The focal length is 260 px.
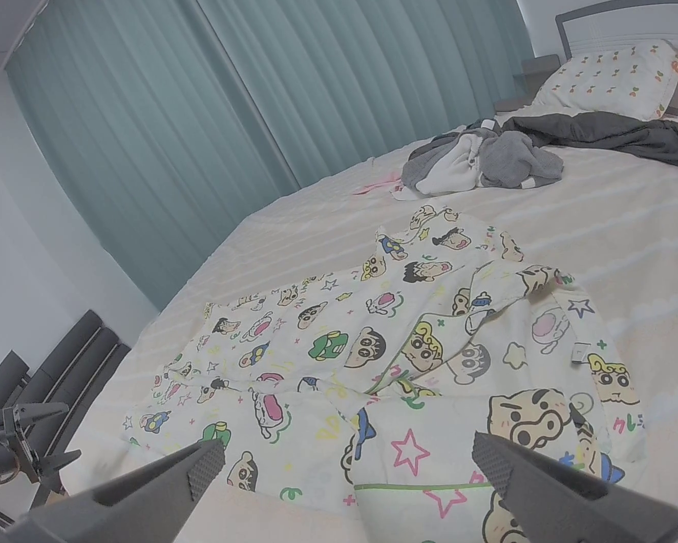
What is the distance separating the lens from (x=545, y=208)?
1.084 ft

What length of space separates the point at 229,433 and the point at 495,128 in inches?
27.16

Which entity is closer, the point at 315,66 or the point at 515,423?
the point at 515,423

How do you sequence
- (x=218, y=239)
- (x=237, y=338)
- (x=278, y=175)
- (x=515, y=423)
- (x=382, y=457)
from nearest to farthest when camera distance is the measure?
1. (x=515, y=423)
2. (x=382, y=457)
3. (x=237, y=338)
4. (x=278, y=175)
5. (x=218, y=239)

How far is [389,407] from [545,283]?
18.3 cm

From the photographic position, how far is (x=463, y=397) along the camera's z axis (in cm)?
14.2

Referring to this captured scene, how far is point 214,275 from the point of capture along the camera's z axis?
2.631 ft

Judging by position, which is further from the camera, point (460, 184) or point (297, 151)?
point (297, 151)

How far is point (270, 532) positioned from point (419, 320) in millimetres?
222

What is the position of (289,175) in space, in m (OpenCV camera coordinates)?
(-0.299, -0.587, 1.586)

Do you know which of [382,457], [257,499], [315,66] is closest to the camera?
[382,457]

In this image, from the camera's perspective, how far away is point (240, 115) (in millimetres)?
1414

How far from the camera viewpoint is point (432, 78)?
1.300 m

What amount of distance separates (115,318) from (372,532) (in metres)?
2.402

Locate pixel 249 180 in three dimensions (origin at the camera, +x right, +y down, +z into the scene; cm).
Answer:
(-55.7, -57.7, 160.5)

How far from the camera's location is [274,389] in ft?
0.776

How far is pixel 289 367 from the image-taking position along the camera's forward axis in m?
0.289

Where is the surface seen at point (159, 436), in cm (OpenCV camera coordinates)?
(-22.2, 19.2, 24.4)

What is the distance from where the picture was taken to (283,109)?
1.400 meters

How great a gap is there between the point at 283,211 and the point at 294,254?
1.765 ft

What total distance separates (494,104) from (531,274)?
5.755 ft

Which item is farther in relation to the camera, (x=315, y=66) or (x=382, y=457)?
(x=315, y=66)

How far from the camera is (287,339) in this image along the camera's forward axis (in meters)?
0.336
